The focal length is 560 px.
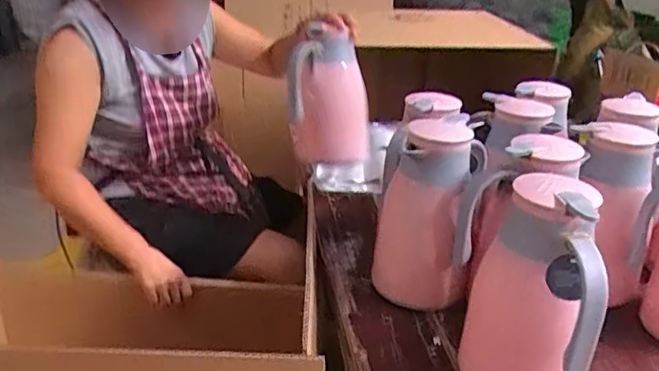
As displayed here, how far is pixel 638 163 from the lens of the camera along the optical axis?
734 millimetres

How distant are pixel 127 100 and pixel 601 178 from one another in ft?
3.270

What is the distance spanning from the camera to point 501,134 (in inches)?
34.91

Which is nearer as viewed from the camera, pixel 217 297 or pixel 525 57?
pixel 217 297

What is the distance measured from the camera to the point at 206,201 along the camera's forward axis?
134.4 cm

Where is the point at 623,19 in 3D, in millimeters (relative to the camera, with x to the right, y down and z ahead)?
(1344, -759, 2557)

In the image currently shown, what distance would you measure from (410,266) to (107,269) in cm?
70.5

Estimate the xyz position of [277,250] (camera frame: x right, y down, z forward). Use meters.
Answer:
(-0.121, 0.151, 1.306)

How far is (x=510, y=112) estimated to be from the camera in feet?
2.831

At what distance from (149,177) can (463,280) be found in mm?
865

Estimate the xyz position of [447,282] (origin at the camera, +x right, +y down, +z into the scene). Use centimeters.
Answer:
(16.5, 13.6, 78.4)

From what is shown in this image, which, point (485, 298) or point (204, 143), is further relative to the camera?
point (204, 143)

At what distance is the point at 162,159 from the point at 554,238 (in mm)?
977

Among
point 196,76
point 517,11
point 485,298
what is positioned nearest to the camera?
point 485,298

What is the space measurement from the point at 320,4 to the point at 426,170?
57.71 inches

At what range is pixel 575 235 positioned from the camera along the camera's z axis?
0.538 metres

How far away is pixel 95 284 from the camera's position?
1219mm

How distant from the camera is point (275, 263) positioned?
1.323m

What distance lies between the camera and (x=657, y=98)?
1169 millimetres

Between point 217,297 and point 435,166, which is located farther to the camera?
point 217,297

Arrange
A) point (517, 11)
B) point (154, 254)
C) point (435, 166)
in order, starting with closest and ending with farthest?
point (435, 166) → point (154, 254) → point (517, 11)

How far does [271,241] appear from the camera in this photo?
1290 millimetres

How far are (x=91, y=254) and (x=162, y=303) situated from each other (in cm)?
20.4
